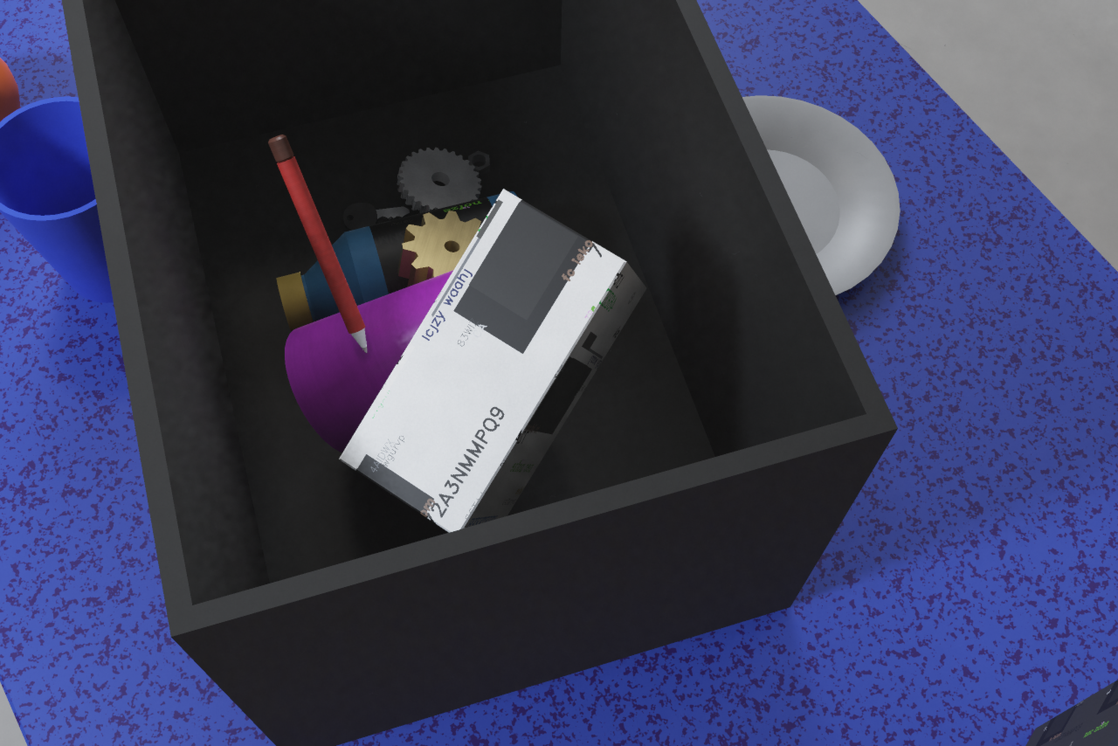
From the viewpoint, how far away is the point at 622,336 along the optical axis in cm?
71.6

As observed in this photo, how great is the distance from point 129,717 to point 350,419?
18.4 centimetres

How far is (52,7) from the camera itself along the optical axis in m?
0.826

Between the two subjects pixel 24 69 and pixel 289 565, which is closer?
pixel 289 565

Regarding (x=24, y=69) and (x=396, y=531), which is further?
(x=24, y=69)

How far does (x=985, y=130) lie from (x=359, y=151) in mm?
1020

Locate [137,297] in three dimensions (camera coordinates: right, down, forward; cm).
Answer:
(-15.8, -2.8, 47.6)

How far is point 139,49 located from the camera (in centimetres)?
68.8

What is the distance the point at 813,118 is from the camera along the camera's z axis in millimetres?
775

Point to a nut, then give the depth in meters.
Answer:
(479, 158), 0.768 meters

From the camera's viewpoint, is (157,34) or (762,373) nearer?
(762,373)

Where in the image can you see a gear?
[439, 169]

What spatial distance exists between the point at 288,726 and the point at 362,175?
1.130ft

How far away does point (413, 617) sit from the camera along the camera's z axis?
474 mm

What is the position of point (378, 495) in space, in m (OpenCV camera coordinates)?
(-0.095, 0.065, 0.670)

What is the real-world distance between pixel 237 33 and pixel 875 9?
1.140 m

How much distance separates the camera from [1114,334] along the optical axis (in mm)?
724

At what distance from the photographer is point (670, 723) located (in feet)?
2.038

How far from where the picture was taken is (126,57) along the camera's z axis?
63.8cm
